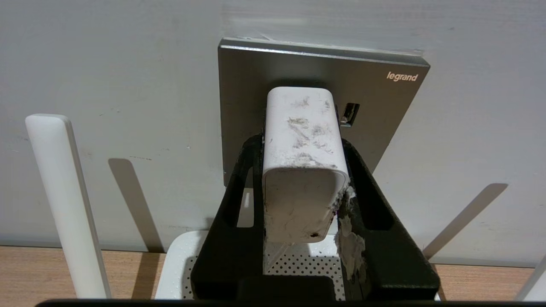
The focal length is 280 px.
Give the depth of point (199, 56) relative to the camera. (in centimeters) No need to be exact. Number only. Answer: 12
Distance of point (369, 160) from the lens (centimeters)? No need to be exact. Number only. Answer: 16
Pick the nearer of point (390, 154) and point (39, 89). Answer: point (39, 89)
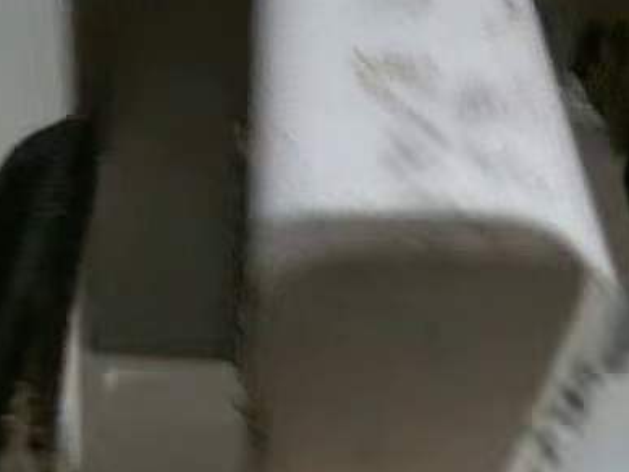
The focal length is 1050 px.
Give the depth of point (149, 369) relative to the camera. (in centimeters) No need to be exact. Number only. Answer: 18
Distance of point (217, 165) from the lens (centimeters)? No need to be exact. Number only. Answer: 13
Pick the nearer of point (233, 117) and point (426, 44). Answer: point (426, 44)
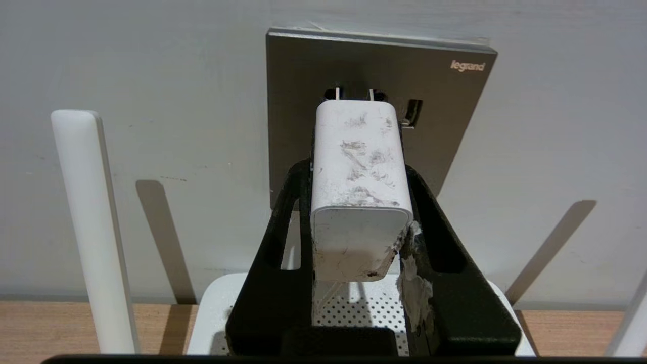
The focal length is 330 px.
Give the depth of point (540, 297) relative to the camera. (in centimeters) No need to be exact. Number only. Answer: 26
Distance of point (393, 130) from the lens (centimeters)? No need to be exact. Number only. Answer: 10
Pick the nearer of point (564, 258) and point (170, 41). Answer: point (170, 41)
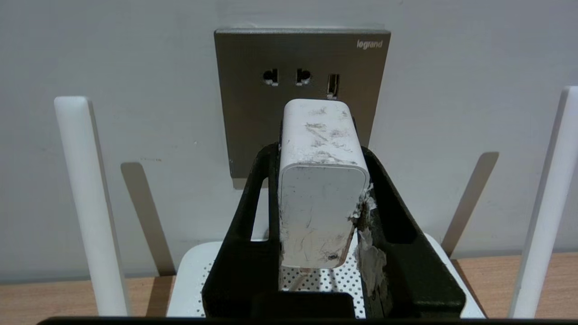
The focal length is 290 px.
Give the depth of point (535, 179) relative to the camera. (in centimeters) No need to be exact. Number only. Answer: 23
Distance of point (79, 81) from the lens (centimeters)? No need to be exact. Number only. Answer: 16
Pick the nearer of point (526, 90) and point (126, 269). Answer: point (526, 90)
